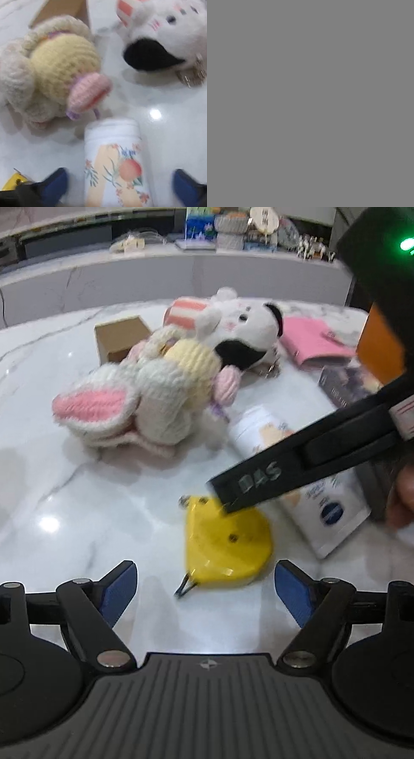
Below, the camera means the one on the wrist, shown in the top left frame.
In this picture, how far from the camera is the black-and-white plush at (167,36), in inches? 6.6 in
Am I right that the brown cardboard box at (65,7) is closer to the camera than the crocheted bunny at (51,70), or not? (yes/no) no
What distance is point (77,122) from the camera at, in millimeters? 186 mm
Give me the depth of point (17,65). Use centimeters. 12.4 cm
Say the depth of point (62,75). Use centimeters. 13.4 cm
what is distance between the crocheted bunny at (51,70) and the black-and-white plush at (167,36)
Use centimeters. 10.0 cm
